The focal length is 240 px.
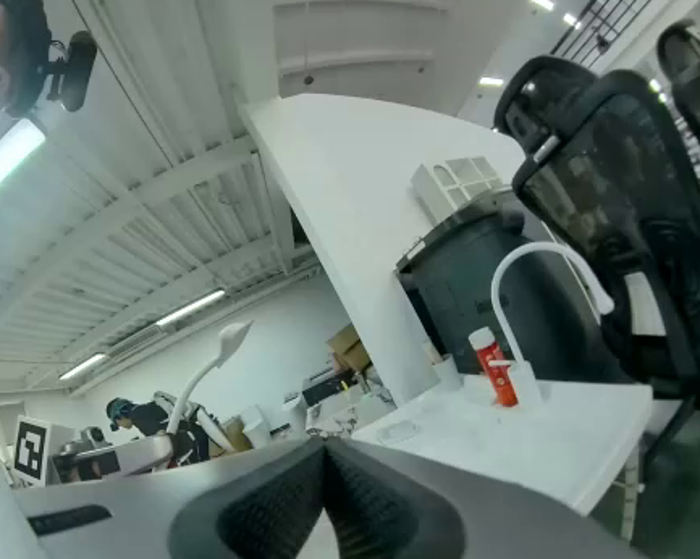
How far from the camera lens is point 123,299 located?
263.3cm

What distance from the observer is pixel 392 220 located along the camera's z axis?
222.9 centimetres

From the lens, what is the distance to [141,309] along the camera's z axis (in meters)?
2.86

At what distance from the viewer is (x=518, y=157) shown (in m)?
2.84

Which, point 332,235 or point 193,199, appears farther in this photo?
point 193,199

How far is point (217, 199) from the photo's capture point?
2.27m

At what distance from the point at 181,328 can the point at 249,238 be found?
2254mm

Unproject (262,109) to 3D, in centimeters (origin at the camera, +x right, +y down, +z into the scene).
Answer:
(-49.9, -106.5, 133.5)

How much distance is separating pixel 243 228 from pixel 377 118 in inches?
81.59

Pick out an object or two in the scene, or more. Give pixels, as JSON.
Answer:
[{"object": "squeegee", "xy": [210, 361]}]

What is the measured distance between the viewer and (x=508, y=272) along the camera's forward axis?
71.4 cm

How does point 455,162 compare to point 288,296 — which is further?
point 288,296

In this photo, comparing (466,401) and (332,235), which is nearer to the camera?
(466,401)

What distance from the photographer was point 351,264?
3.628 ft

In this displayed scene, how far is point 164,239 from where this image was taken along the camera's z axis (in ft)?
7.46

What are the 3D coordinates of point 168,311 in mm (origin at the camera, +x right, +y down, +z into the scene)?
(-2867, 410, 3262)

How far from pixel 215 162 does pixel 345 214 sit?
1.31 meters

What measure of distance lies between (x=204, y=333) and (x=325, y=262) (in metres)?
3.79
